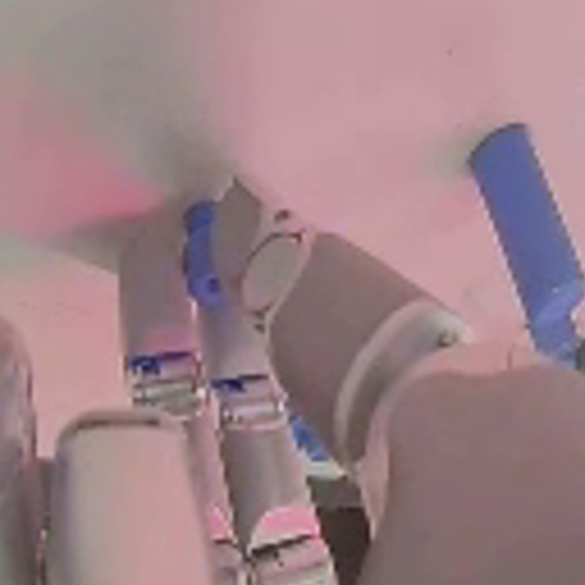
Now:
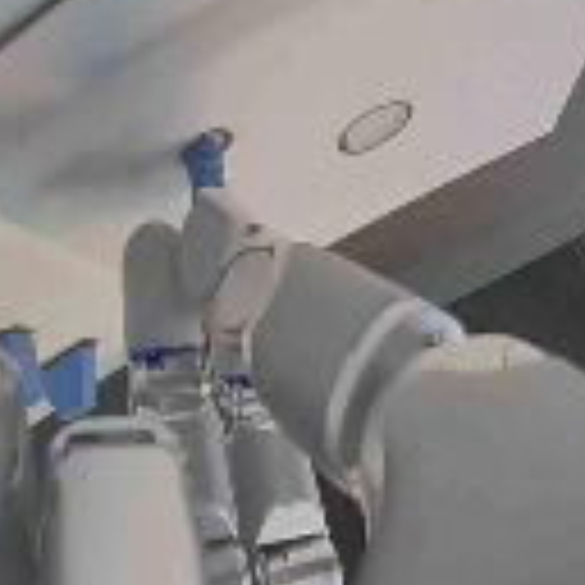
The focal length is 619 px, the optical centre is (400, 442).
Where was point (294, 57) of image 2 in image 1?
out of view
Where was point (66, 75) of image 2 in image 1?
out of view
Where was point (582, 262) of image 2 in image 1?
out of view
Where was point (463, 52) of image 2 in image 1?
out of view
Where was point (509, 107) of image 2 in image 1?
out of view
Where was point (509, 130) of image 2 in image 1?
out of view
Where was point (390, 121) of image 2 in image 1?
out of view
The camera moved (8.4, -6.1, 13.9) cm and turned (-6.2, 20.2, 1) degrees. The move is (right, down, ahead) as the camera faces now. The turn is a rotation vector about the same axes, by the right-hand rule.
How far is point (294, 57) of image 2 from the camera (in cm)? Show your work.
In image 1: out of view, so can't triangulate
Depth ≈ 11.8 cm
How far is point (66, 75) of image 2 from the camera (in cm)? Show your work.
In image 1: out of view, so can't triangulate
Depth ≈ 8.8 cm
